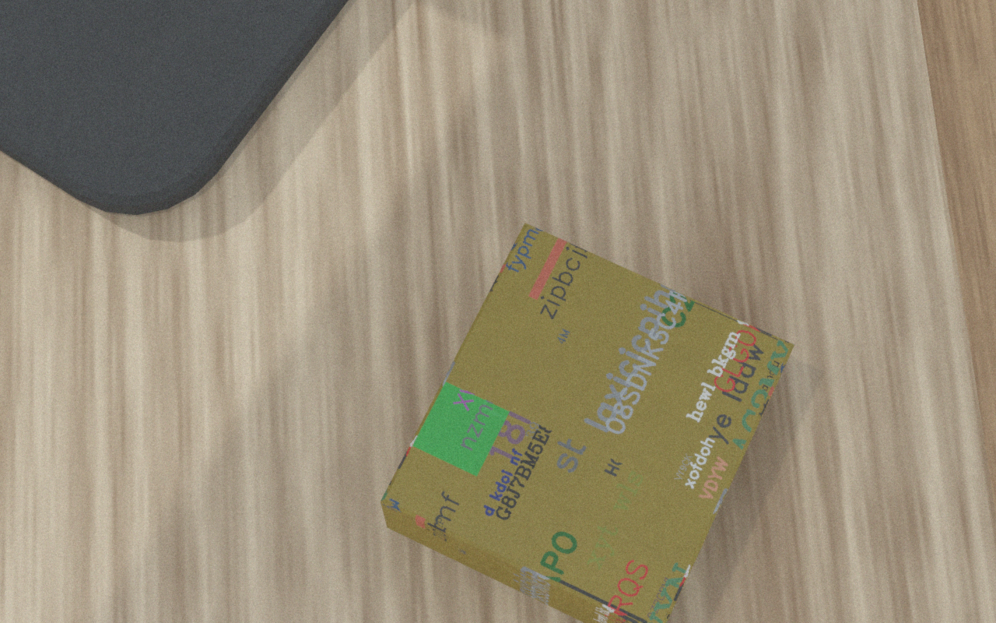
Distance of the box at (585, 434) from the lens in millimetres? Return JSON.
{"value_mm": 457}
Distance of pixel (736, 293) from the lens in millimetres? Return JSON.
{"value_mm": 499}
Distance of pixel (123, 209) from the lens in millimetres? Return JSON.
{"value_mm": 502}
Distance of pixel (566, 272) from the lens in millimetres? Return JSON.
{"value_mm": 470}
